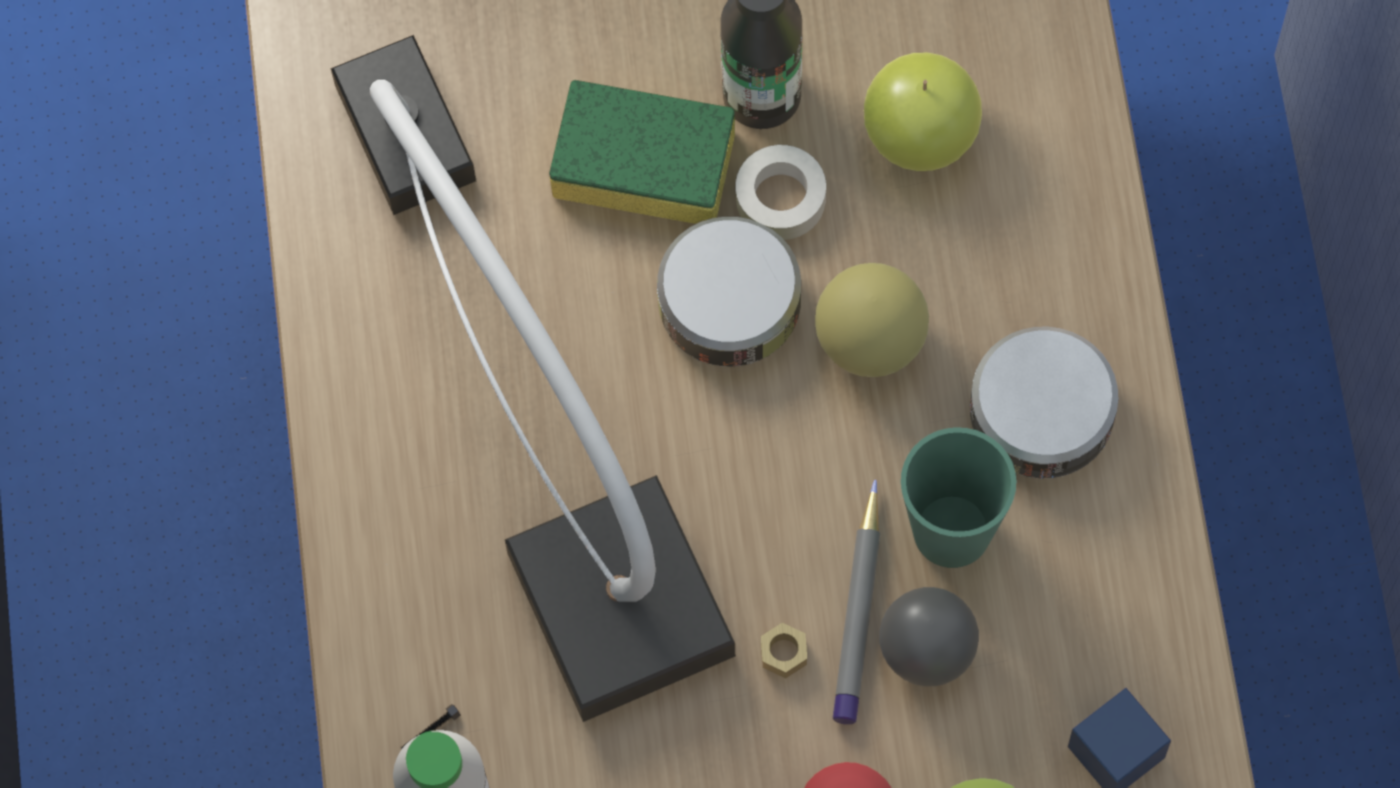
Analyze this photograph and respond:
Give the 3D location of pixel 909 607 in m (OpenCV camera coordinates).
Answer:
(0.118, 0.121, 2.205)

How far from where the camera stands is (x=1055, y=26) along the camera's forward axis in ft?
7.832

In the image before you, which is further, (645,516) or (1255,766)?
(1255,766)

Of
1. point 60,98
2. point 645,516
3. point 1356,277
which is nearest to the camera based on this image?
point 645,516

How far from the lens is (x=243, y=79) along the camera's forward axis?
3079mm

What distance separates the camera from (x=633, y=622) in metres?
2.227

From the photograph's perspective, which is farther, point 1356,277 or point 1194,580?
point 1356,277

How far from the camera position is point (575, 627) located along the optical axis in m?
2.227

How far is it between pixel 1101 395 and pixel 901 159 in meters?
0.188

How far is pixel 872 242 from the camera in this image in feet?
7.676

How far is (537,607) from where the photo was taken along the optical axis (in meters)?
2.232

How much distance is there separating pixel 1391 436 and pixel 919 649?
0.724 meters

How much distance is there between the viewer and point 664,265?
7.546 feet

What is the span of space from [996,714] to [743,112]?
1.305ft

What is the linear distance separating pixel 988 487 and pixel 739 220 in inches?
8.71

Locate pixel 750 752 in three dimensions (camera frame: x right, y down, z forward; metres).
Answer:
(0.029, 0.205, 2.231)

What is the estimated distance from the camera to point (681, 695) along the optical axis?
2244mm
